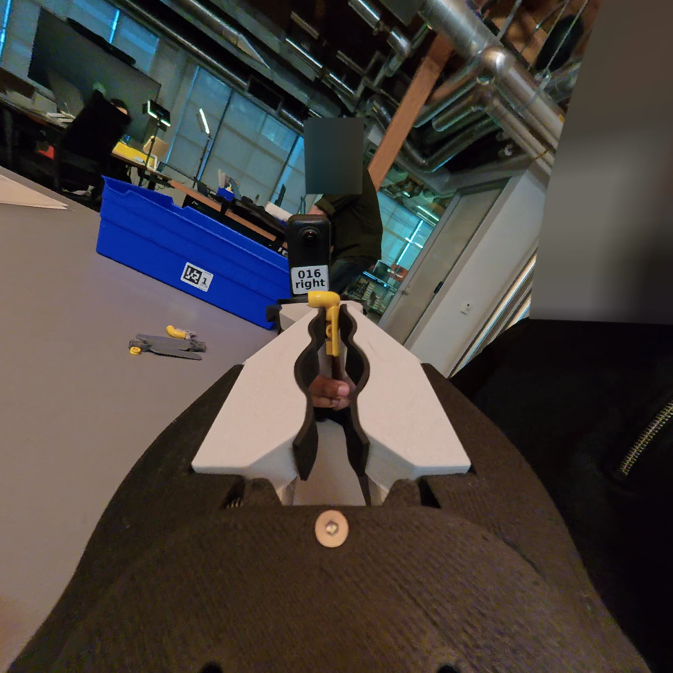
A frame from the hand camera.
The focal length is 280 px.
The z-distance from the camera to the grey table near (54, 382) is 0.19 metres.
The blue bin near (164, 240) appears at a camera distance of 0.40 metres.
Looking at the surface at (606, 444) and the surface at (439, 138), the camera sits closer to the surface at (606, 444).
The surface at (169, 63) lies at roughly 4.98 metres from the camera.
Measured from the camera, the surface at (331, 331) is 0.14 metres away.
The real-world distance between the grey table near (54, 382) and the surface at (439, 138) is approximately 4.21 metres.
